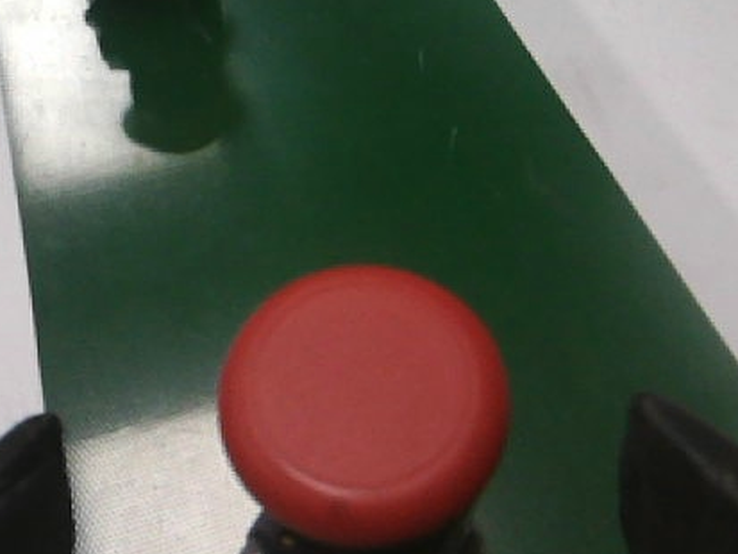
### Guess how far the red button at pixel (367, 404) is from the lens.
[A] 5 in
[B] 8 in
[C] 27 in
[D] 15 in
A

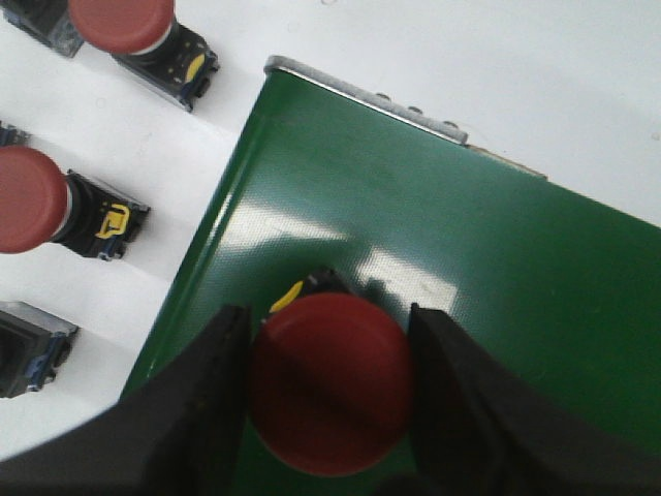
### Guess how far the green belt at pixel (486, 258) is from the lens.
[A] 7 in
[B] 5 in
A

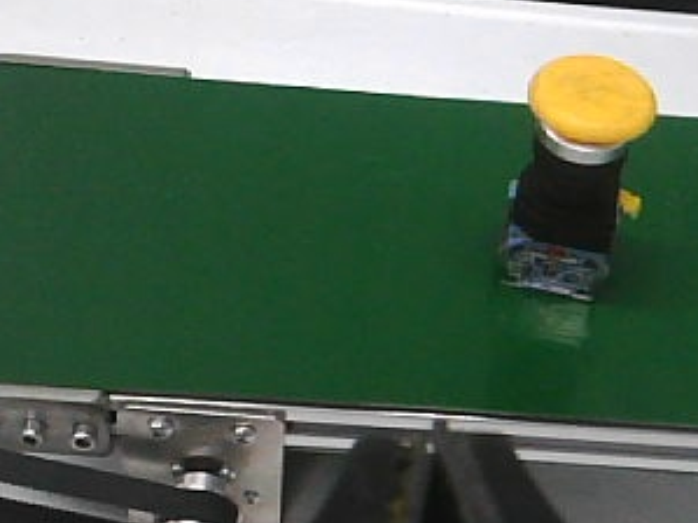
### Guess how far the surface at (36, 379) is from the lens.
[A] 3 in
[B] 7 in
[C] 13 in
C

